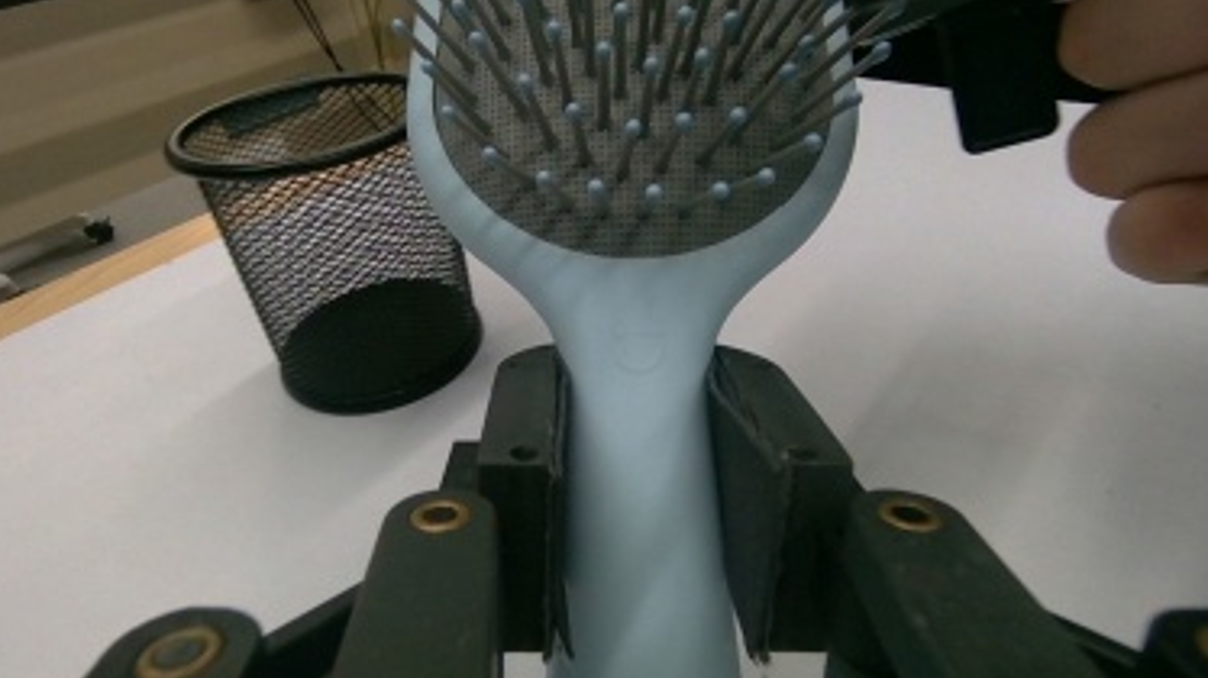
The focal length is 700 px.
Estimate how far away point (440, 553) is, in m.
0.065
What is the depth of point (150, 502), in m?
0.236
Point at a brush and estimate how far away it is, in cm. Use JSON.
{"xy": [637, 301], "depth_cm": 9.1}
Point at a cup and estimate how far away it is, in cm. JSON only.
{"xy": [337, 234], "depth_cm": 21.9}
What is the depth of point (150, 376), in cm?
29.5
